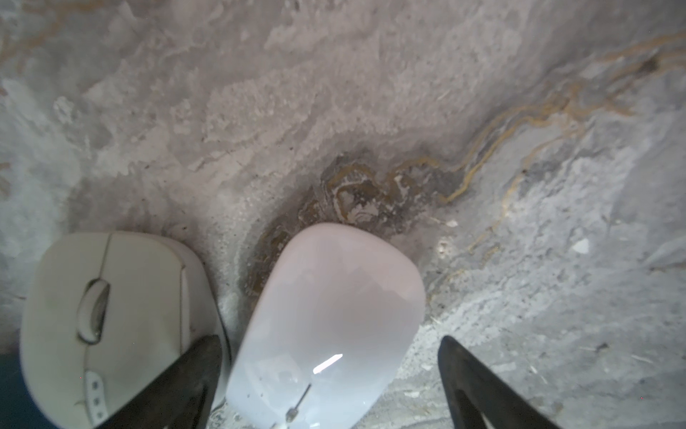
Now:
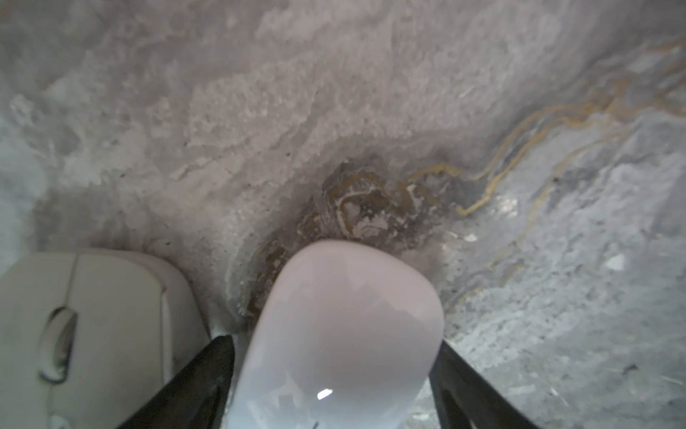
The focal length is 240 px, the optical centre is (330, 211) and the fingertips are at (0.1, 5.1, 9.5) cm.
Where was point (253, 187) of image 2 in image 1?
[260, 177]
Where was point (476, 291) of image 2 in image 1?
[459, 273]
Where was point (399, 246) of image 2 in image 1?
[389, 230]
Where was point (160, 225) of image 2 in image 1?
[178, 211]
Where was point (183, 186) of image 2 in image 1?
[199, 176]
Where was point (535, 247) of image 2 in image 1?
[509, 232]
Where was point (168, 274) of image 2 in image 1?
[186, 254]
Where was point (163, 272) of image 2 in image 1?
[182, 252]
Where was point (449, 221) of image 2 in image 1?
[432, 208]
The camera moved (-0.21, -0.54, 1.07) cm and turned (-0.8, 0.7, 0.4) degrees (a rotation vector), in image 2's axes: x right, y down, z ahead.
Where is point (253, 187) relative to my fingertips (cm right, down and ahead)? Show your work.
Match in image 1: (260, 177)
Lens distortion: small, but non-square pixels can throw off triangulation
Depth by eye ~ 7.7 cm
Right of the camera = (x - centre x) * depth / focal length = (253 - 330) * 7.7 / 240 = -2.5 cm
Down from the camera = (y - centre y) * depth / focal length = (187 - 211) * 7.7 / 240 = -0.8 cm
Offset = (right, down, depth) - fingertips = (-2.5, -0.8, 7.7) - (0.1, 5.1, 9.5) = (-2.6, -5.9, -1.8) cm
Would the fingertips close on that exact spot? no
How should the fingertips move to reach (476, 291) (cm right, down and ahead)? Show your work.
Match in image 1: (459, 273)
Lens distortion: small
Without the rotation = (459, 273) rotated by (0.8, -0.7, -0.4) degrees = (455, 268)
Shift in y = 268 - 291 = -23 px
Pixels from centre = 268 - 211 = 57 px
Depth = (focal length * move down - pixels from centre * move ahead) / shift = (240 * (-0.54) - 57 * 1.07) / (-23) = (-129.6 - 60.99) / (-23) = -190.59 / (-23) = 8.3 cm
Right of the camera ~ 5.1 cm
Down from the camera ~ 2.6 cm
Offset = (right, down, depth) - fingertips = (5.1, 2.6, 8.3) - (0.1, 5.1, 9.5) = (5.0, -2.5, -1.2) cm
Would the fingertips close on that exact spot? no
